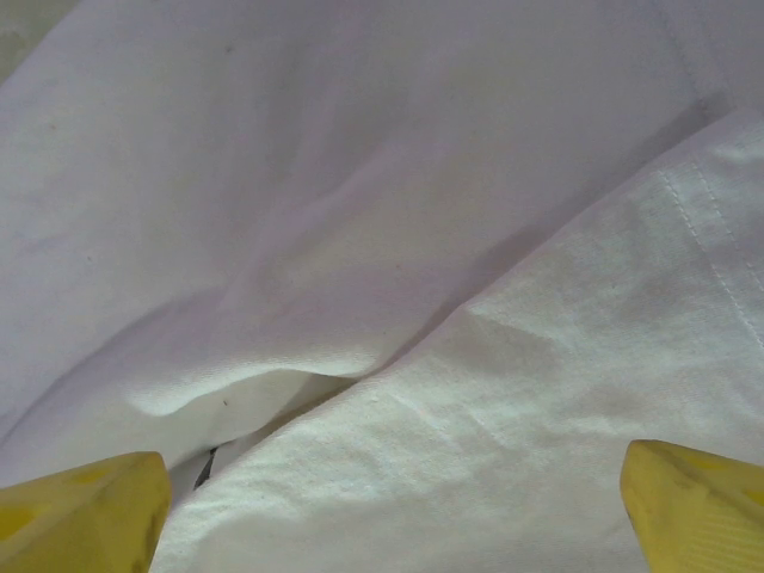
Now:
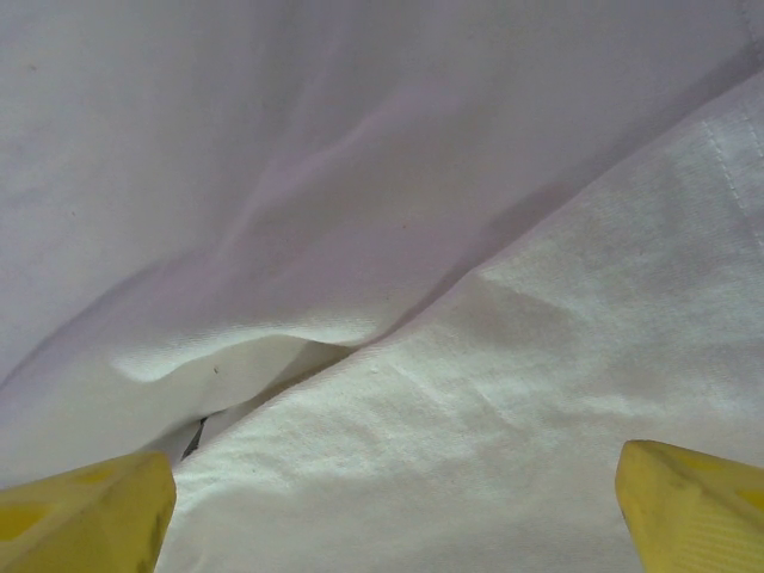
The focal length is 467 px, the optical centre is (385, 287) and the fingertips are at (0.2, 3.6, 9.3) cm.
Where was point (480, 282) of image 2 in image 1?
[469, 316]
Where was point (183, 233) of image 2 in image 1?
[194, 276]
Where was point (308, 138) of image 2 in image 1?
[306, 188]
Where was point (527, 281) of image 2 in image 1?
[511, 314]
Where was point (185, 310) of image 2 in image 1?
[196, 348]
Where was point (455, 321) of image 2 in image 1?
[447, 353]
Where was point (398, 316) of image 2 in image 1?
[394, 350]
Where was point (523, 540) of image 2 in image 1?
[520, 556]
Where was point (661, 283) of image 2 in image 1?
[633, 312]
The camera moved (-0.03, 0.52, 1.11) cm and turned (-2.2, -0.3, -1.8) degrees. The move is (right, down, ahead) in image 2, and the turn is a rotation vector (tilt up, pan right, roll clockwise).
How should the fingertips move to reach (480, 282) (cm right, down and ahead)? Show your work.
Same point in image 1: (469, 316)
Lens distortion: small
With the camera's turn undone = (469, 316) rotated by (2.2, 0.3, 1.8) degrees = (471, 301)
Disparity in y = 301 − 282 = 19 px
Pixels from centre = 301 − 287 = 14 px
Depth = (focal length × move down − pixels from centre × move ahead) / disparity = (467 × 0.52 − 14 × 1.11) / 19 = (242.84 − 15.54) / 19 = 227.3 / 19 = 12.0 cm
Right of the camera = (x − centre x) × depth / focal length = (480 − 385) × 12.0 / 467 = 2.4 cm
Down from the camera = (y − centre y) × depth / focal length = (282 − 287) × 12.0 / 467 = -0.1 cm
From the fingertips = (right, down, depth) − fingertips = (2.4, -0.1, 12.0) − (0.2, 3.6, 9.3) = (2.2, -3.7, 2.7) cm
Is that point where the fingertips would close? no
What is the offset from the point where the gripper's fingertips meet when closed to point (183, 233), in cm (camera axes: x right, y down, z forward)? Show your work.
Same point in image 1: (194, 276)
Lens distortion: small
With the camera's turn undone = (194, 276) rotated by (2.2, 0.3, 1.8) degrees = (197, 252)
Disparity in y = 252 − 233 = 19 px
Pixels from centre = 252 − 287 = -35 px
Depth = (focal length × move down − pixels from centre × move ahead) / disparity = (467 × 0.52 − (-35) × 1.11) / 19 = (242.84 − (-38.85)) / 19 = 281.69 / 19 = 14.8 cm
Right of the camera = (x − centre x) × depth / focal length = (183 − 385) × 14.8 / 467 = -6.4 cm
Down from the camera = (y − centre y) × depth / focal length = (233 − 287) × 14.8 / 467 = -1.7 cm
From the fingertips = (right, down, depth) − fingertips = (-6.4, -1.7, 14.8) − (0.2, 3.6, 9.3) = (-6.6, -5.3, 5.5) cm
Is that point where the fingertips would close? no
